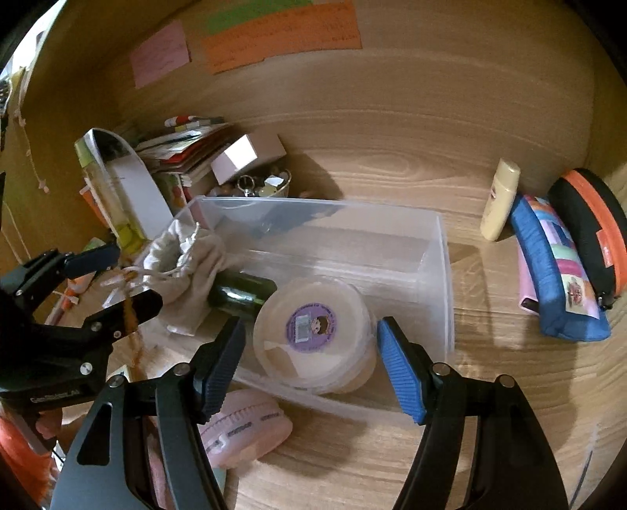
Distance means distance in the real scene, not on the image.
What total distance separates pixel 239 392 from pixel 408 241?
0.187 m

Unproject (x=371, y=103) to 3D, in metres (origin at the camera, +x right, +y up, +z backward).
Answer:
(0.071, 0.181, -0.231)

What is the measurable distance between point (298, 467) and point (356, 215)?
20.9 cm

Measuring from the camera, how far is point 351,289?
13.1 centimetres

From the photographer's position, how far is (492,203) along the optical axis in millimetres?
217

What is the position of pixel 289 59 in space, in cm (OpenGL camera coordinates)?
(-2.5, 23.9, -21.4)

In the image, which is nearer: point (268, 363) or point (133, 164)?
point (268, 363)

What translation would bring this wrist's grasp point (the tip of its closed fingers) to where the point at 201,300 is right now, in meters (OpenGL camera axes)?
(-0.091, 0.004, -0.056)

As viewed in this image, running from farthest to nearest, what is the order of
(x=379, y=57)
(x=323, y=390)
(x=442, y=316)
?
(x=379, y=57) → (x=442, y=316) → (x=323, y=390)

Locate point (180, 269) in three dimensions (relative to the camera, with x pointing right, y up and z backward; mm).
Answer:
(-102, -7, -171)

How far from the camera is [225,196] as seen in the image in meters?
0.280

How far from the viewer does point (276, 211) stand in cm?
23.1

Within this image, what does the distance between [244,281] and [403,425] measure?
17.1cm

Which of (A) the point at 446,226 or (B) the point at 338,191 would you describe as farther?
(B) the point at 338,191

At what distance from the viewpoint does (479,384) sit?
0.209ft

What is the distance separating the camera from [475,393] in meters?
0.060

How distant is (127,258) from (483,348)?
0.494 meters

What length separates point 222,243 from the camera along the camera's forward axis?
210mm

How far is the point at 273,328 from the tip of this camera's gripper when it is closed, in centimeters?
2.2

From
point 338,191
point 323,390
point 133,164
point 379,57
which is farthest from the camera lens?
point 338,191

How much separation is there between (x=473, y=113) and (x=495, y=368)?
0.263 metres

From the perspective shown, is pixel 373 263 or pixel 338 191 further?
pixel 338 191

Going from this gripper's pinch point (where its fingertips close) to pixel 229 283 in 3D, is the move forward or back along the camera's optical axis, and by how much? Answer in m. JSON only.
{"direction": "forward", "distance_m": 0.069}

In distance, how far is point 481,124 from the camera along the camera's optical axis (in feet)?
0.636

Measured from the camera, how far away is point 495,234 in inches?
9.10

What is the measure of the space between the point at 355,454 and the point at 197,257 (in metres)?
0.192

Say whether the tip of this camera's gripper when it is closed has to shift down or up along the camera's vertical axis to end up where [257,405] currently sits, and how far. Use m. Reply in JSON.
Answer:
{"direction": "down", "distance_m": 0.043}
